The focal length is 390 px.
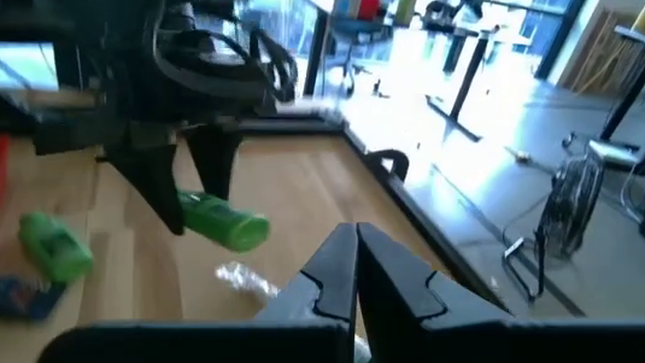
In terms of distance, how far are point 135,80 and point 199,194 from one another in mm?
95

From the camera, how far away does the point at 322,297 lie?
0.212 ft

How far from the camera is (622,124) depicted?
11.978ft

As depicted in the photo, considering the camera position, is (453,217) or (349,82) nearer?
(453,217)

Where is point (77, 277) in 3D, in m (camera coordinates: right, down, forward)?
(-0.240, 0.094, 0.383)

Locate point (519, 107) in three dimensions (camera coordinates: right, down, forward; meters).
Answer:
(2.033, -0.761, 3.981)

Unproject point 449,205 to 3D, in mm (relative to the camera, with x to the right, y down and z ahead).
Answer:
(725, 136, 2233)

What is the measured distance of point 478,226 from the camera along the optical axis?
2.121m

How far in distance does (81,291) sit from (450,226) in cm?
193.3

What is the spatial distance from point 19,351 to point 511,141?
342.0 centimetres

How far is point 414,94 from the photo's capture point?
378.4 centimetres

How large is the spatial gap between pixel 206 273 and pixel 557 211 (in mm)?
1693

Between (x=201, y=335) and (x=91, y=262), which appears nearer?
(x=201, y=335)

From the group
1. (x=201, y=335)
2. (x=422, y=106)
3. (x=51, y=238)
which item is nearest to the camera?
(x=201, y=335)

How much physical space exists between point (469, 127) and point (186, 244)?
3.189m

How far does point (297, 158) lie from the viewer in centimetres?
65.8

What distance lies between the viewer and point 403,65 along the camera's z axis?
4.011 meters

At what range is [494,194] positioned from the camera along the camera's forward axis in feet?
7.980

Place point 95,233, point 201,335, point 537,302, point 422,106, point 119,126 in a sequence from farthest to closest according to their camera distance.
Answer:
1. point 422,106
2. point 537,302
3. point 95,233
4. point 119,126
5. point 201,335

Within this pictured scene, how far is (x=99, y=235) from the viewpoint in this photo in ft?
1.424

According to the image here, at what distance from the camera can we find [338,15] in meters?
2.282

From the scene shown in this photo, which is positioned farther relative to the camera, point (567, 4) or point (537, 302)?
point (567, 4)

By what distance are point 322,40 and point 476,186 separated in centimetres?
139.0
